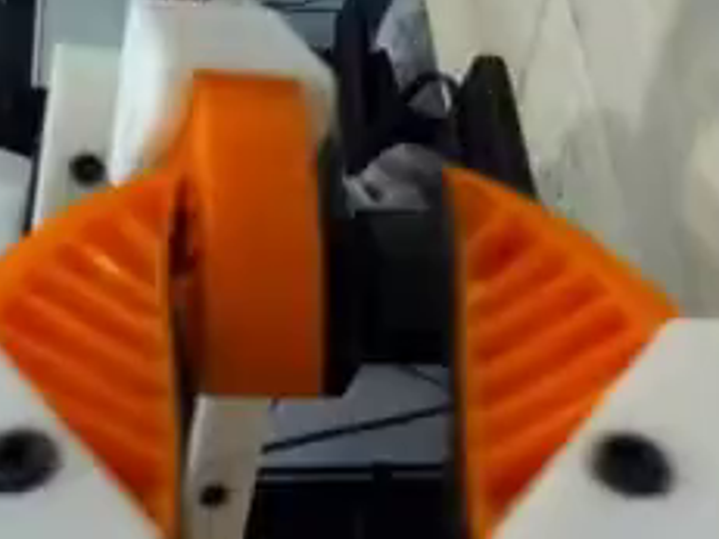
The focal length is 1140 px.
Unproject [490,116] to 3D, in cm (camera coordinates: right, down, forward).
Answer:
(5.5, -6.5, 48.5)

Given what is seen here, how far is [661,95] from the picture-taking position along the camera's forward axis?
0.377 m

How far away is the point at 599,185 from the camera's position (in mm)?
418

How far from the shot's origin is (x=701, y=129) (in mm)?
354

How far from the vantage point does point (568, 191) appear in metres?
0.443

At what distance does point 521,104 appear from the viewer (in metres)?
0.488

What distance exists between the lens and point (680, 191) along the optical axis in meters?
0.366

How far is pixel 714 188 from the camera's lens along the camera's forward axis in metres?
0.346

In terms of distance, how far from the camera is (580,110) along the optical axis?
43.3cm

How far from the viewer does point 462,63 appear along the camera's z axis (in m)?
0.561
